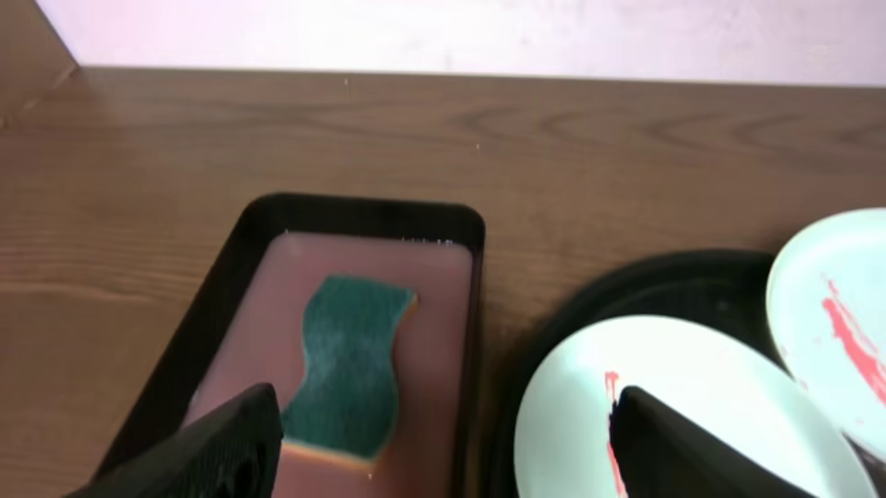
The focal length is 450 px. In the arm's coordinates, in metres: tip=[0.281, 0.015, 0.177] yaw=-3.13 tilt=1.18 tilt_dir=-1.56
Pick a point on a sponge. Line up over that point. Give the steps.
Sponge: pixel (339, 414)
Where the gripper would land: below the picture
Offset right in the picture ≈ -0.059 m
Offset up in the picture ≈ 0.061 m
Picture right, in the arm's axes = (cos(yaw), sin(yaw)) = (cos(-3.13), sin(-3.13)) = (-1.000, -0.012)
Picture up, in the arm's axes = (-sin(yaw), cos(yaw)) = (0.012, -1.000)
Move = offset right × picture right + offset up × picture up = -0.059 × (-1.000, -0.012) + 0.061 × (0.012, -1.000) = (0.060, -0.060) m
Target = tip + move = (0.281, 0.015) + (0.060, -0.060) = (0.341, -0.045) m
Length of the move = √(0.060² + (-0.060)²) = 0.085 m
Lined up already (within 0.02 m)? 0.085 ≥ 0.02, so no
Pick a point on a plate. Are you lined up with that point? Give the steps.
Plate: pixel (659, 353)
Where the gripper would land: below the picture
Offset right in the picture ≈ 0.140 m
Offset up in the picture ≈ 0.107 m
Picture right, in the arm's axes = (cos(yaw), sin(yaw)) = (cos(-3.13), sin(-3.13)) = (-1.000, -0.012)
Picture up, in the arm's axes = (-sin(yaw), cos(yaw)) = (0.012, -1.000)
Move = offset right × picture right + offset up × picture up = 0.140 × (-1.000, -0.012) + 0.107 × (0.012, -1.000) = (-0.139, -0.109) m
Target = tip + move = (0.281, 0.015) + (-0.139, -0.109) = (0.142, -0.094) m
Length of the move = √((-0.139)² + (-0.109)²) = 0.177 m
Lined up (within 0.02 m)? 0.177 ≥ 0.02, so no
